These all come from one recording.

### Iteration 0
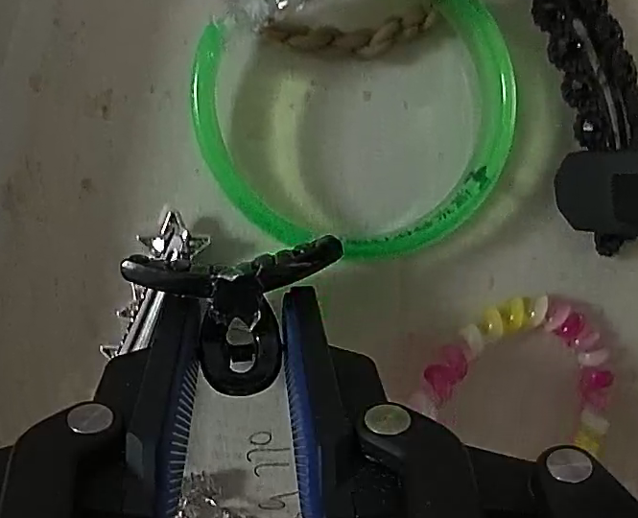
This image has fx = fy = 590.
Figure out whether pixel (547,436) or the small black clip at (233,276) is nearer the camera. small black clip at (233,276)
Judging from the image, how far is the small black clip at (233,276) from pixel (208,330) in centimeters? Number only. 1.2
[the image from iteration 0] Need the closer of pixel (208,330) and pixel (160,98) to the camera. pixel (208,330)

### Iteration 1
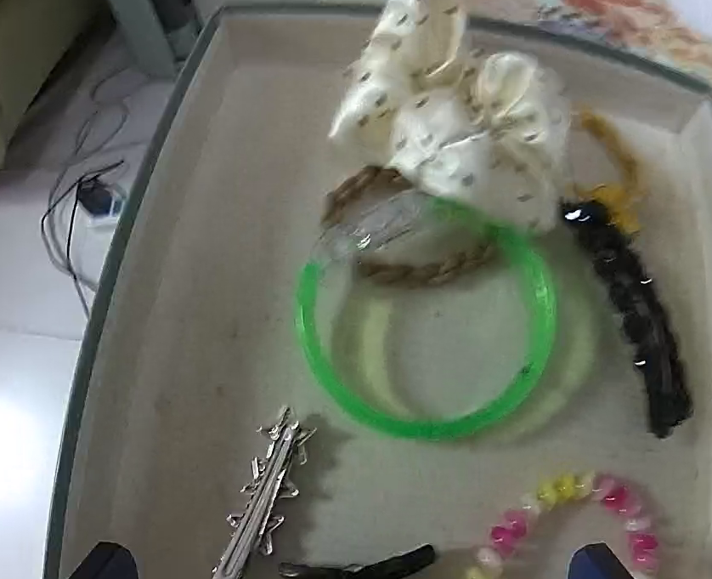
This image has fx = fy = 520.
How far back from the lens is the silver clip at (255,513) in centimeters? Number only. 13.8
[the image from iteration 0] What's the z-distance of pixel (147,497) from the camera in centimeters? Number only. 7.3
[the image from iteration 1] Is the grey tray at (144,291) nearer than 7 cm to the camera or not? No.
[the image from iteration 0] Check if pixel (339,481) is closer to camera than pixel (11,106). Yes.
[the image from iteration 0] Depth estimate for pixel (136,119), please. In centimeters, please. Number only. 13.7
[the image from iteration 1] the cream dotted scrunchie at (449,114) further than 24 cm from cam No.
